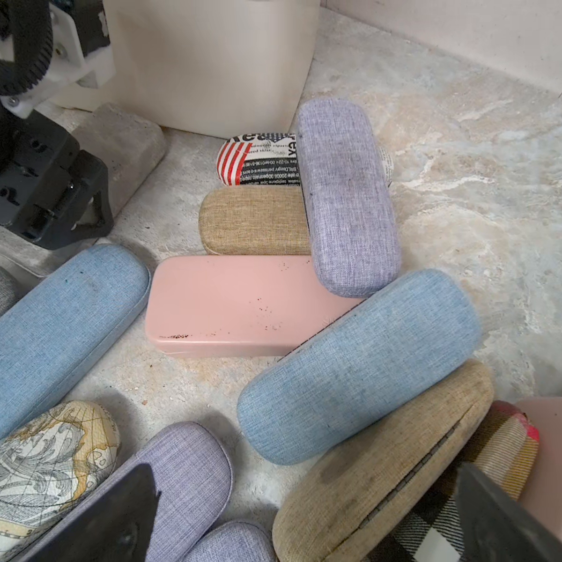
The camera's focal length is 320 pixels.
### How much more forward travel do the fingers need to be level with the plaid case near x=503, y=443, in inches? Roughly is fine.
2 in

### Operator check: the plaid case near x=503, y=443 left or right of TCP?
right

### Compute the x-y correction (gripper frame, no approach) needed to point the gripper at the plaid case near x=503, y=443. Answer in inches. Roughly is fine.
right 4 in; down 2 in

